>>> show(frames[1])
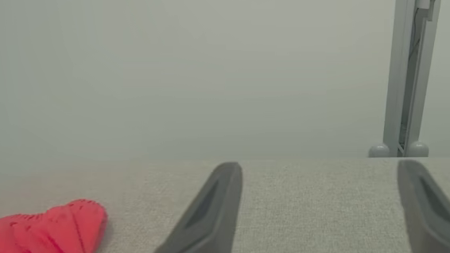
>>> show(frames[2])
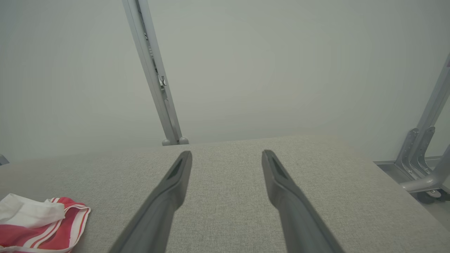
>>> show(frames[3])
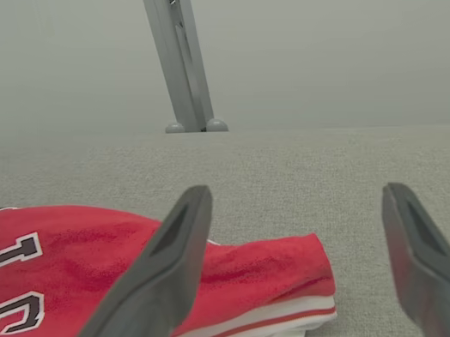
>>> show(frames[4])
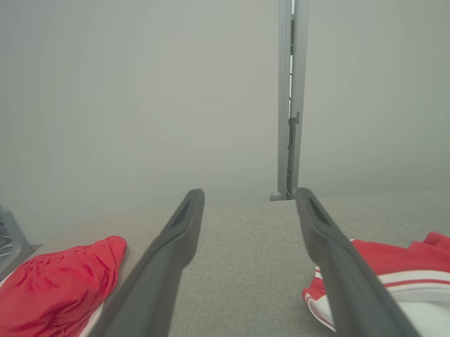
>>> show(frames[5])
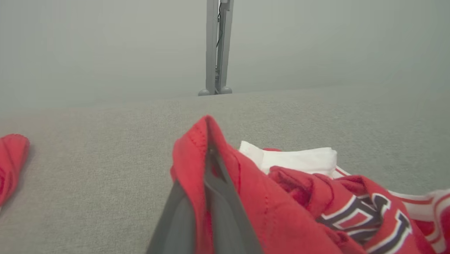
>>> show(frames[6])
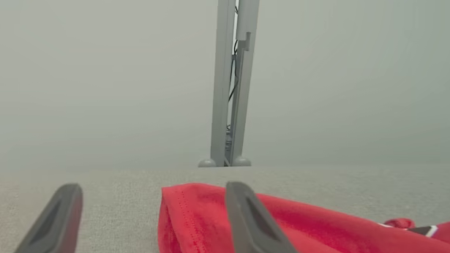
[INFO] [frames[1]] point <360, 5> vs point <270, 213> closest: Point <270, 213>
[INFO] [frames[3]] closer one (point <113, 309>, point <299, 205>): Point <113, 309>
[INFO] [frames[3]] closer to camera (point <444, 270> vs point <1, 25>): Point <444, 270>
